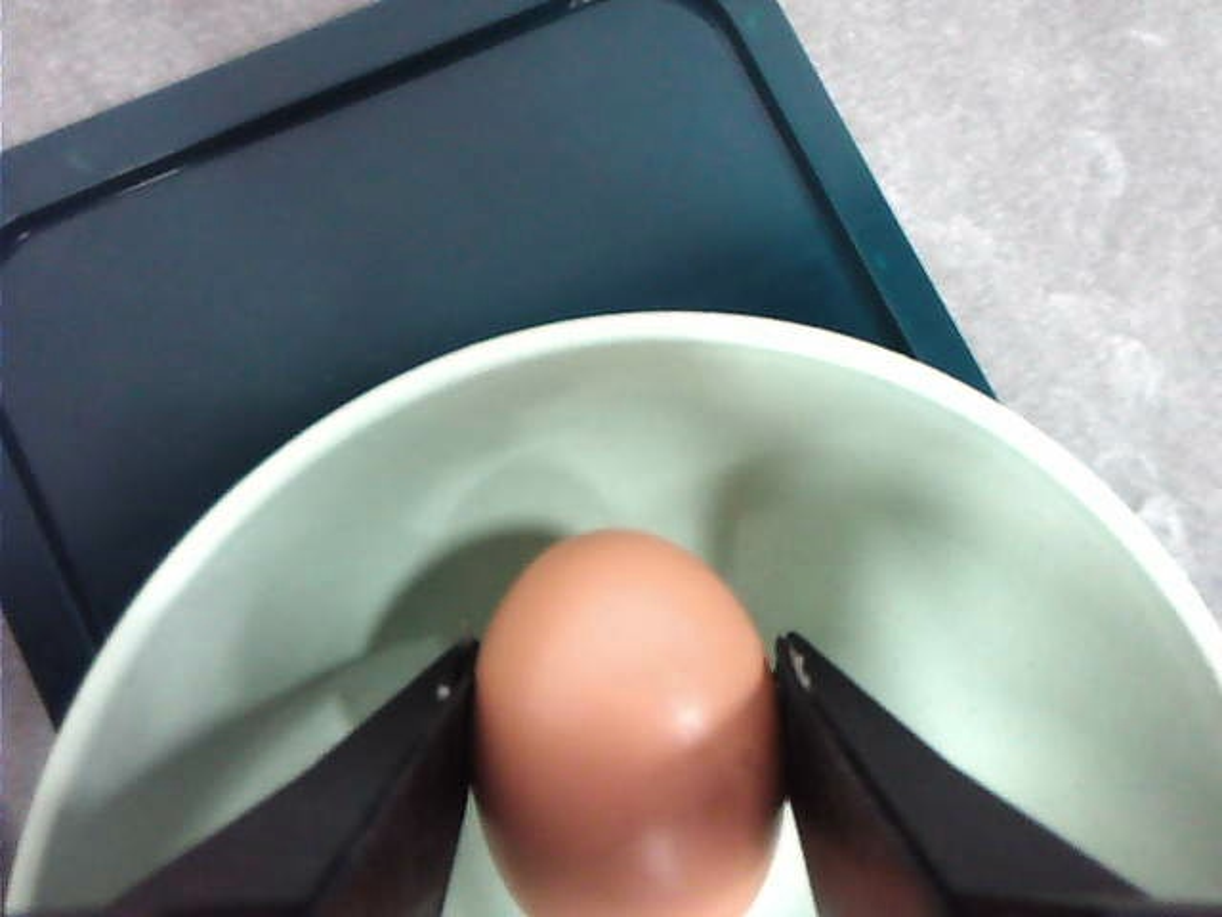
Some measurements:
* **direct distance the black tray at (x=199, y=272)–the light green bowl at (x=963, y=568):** 13.2 centimetres.
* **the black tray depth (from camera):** 14.9 centimetres.
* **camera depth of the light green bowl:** 12.1 centimetres.
